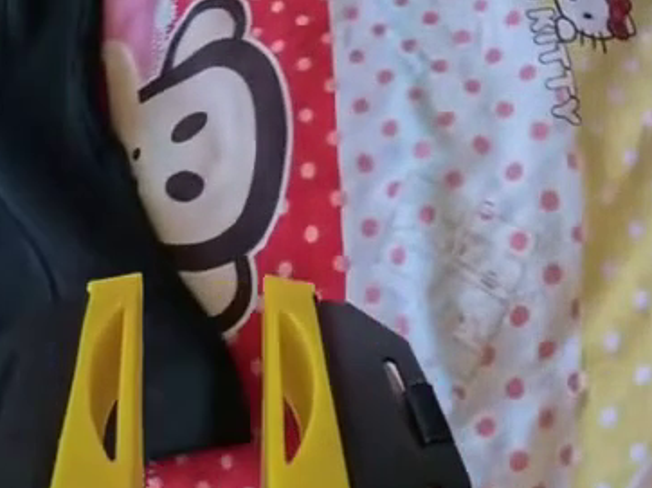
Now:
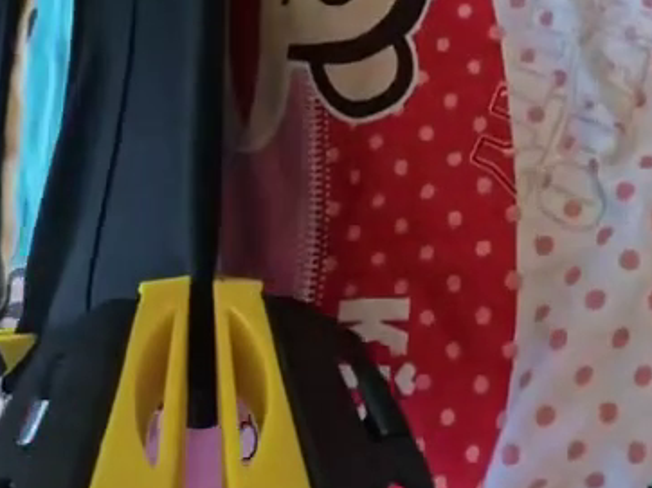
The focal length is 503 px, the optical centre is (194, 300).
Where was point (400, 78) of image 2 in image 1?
[238, 301]
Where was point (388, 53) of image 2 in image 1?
[228, 270]
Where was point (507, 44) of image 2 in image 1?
[351, 279]
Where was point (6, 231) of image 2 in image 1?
out of view
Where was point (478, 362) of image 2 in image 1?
out of view
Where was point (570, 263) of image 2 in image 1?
out of view
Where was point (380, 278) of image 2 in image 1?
out of view
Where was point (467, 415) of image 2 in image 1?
out of view
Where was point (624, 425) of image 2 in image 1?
out of view
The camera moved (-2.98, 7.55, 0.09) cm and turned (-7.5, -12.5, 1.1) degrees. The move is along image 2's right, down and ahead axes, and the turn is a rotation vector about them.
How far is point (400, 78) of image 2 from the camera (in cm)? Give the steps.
Same point in image 1: (238, 301)
Lens distortion: too large to triangulate
Estimated depth: about 21.2 cm
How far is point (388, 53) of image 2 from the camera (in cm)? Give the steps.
Same point in image 1: (228, 270)
Lens distortion: too large to triangulate
Estimated depth: about 21.6 cm
